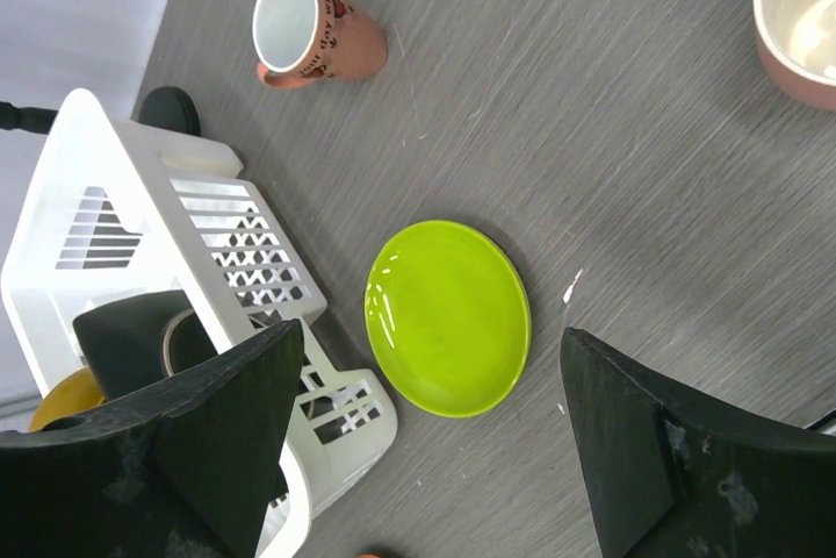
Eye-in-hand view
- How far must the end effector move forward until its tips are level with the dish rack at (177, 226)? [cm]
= 17.9
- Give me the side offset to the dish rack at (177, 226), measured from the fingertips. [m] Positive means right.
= -0.188
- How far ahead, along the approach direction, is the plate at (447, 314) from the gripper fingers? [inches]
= 5.9
